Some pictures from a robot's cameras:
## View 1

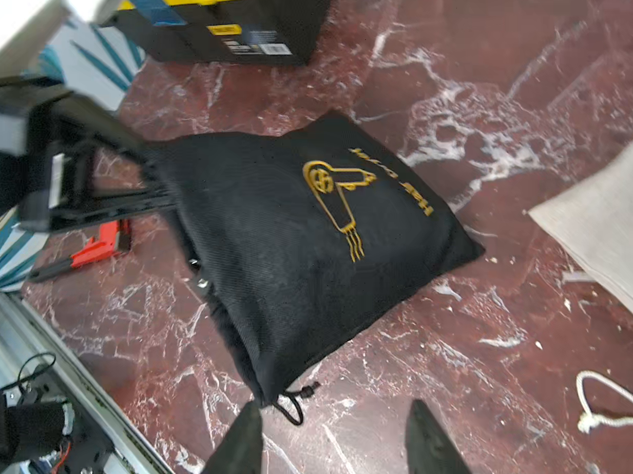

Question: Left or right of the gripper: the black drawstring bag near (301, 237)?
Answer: left

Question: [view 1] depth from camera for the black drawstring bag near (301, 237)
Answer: 22.5cm

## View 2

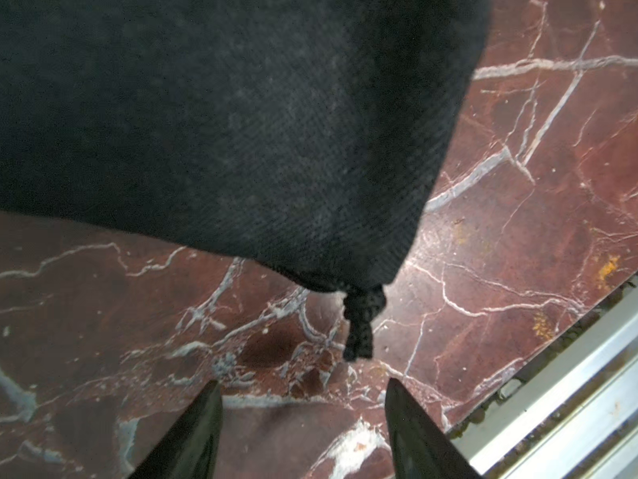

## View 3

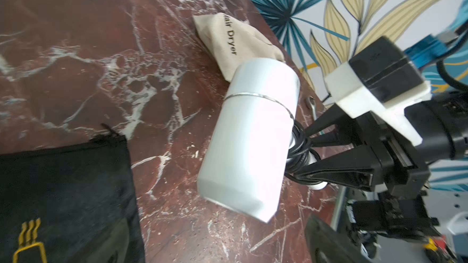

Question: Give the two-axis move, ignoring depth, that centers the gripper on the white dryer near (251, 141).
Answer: right 2.5cm, up 1.9cm

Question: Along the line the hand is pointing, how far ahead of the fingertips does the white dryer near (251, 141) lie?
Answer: 4.4cm

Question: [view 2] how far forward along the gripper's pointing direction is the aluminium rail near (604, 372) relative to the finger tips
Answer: 3.3cm

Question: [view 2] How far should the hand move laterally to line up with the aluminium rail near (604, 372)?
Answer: right 15.8cm

